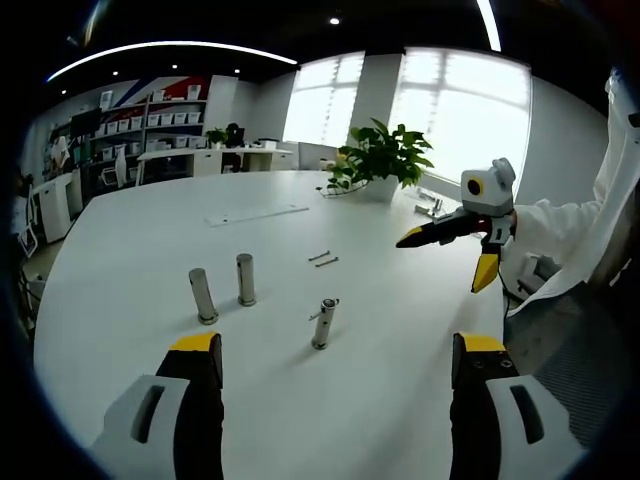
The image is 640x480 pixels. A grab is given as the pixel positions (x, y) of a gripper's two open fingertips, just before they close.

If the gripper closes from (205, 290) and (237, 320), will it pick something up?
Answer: No

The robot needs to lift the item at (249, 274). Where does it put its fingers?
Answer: [[229, 280], [261, 278]]

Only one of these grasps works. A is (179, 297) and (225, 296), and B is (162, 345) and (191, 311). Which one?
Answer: A

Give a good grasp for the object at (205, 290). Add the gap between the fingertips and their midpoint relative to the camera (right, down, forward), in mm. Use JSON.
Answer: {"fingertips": [[185, 300], [219, 293]], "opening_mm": 41, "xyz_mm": [-141, 57, 191]}

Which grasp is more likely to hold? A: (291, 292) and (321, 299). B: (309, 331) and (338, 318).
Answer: B

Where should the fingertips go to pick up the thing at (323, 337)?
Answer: [[306, 320], [340, 328]]

